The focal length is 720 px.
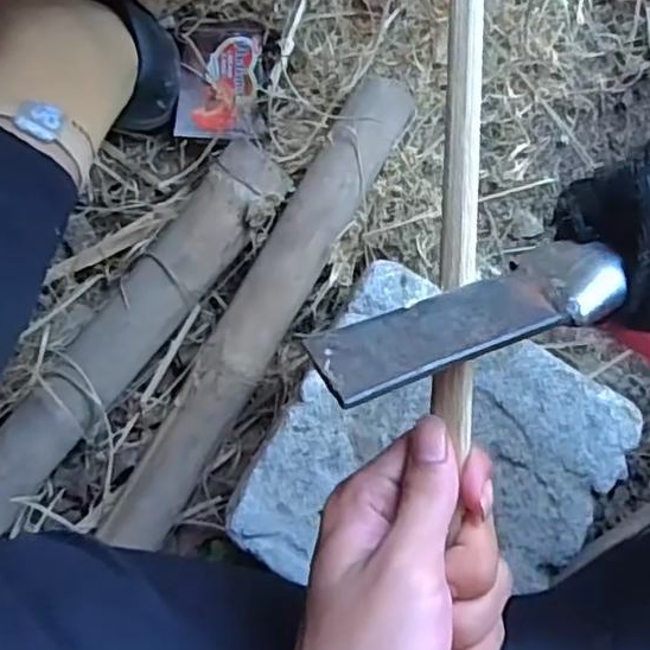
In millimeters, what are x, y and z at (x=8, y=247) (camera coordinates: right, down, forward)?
(-165, -42, 383)

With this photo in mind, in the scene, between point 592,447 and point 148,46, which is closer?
point 592,447

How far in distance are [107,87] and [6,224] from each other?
14.5cm

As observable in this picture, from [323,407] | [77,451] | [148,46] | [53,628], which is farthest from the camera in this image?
[77,451]

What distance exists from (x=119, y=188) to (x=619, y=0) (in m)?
0.413

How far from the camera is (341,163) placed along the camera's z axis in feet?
1.665

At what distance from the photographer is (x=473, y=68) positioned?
0.951ft

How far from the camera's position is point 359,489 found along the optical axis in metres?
0.286

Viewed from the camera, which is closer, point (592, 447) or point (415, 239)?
point (592, 447)

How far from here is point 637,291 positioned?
0.893ft

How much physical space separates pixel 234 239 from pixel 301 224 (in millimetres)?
51

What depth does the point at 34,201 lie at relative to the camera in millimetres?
399

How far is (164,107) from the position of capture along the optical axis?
1.770ft

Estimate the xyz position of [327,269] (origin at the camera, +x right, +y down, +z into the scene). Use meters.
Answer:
(0.002, -0.042, 0.537)

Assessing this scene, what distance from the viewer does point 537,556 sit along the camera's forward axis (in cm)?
45.1

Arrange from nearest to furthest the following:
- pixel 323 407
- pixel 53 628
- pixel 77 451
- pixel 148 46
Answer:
pixel 53 628
pixel 323 407
pixel 148 46
pixel 77 451

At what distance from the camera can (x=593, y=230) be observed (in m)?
0.282

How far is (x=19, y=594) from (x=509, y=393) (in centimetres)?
28.2

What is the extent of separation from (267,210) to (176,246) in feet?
0.235

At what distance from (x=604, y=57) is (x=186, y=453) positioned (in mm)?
421

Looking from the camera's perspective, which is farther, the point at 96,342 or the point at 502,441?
the point at 96,342

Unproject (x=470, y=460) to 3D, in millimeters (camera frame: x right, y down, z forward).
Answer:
(55, 50, 281)

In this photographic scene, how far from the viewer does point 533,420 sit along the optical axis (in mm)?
448
